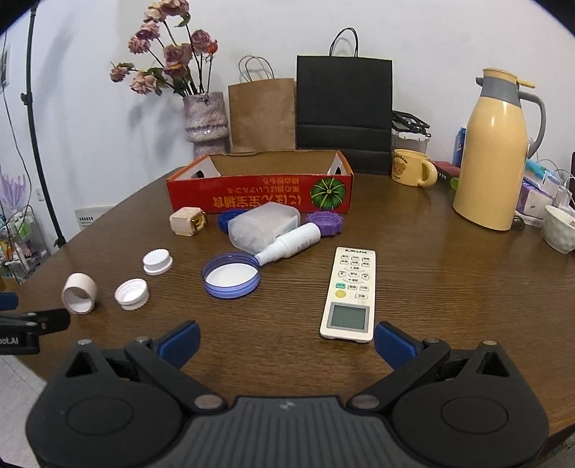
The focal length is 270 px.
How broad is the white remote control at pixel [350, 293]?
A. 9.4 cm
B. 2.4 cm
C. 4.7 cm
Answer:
C
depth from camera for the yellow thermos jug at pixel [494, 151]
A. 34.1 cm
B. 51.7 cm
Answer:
A
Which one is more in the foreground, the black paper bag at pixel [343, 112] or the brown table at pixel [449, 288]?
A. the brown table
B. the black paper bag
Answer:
A
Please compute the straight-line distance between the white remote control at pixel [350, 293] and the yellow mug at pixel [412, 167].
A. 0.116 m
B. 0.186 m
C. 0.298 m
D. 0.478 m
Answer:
D
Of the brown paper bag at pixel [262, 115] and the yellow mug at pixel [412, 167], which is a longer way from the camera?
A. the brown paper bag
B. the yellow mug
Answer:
A
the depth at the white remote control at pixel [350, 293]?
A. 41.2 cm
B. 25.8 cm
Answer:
B
